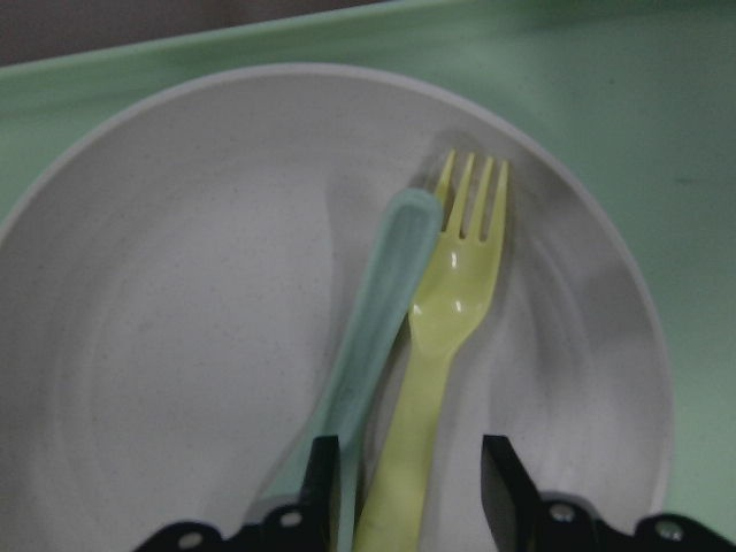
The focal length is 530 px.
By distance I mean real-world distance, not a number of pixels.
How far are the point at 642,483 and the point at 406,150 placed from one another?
12.0 cm

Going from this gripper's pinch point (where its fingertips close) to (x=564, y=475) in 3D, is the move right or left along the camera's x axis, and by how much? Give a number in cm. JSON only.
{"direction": "right", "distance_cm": 5.1}

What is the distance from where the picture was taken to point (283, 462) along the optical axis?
0.558ft

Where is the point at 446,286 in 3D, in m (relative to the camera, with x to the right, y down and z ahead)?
(0.022, 0.003, 0.153)

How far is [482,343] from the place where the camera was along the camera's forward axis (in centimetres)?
16.8

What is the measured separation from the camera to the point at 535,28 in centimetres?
16.2

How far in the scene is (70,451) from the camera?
16.6cm

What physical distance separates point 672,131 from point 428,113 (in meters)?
0.082

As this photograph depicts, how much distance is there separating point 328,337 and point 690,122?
0.131 m

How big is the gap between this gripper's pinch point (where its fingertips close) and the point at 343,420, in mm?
24

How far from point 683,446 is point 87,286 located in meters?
0.194

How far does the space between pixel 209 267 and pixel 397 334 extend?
0.061 meters

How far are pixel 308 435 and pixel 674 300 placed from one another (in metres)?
0.123

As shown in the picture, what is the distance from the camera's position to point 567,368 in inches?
6.67

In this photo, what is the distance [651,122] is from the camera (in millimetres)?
165

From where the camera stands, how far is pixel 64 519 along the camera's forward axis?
0.166m

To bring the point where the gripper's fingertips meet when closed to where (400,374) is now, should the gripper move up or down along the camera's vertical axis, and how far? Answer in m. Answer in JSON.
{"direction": "up", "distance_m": 0.027}

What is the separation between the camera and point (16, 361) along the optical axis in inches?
6.14

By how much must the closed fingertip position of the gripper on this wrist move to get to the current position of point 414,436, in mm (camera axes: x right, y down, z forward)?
(1, -10, -1)

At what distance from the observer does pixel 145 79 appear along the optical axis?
16.0 centimetres

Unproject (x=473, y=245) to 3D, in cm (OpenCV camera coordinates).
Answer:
(2.9, -0.9, 15.1)

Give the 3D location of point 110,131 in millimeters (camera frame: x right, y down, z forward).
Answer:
(-67, -37, 138)
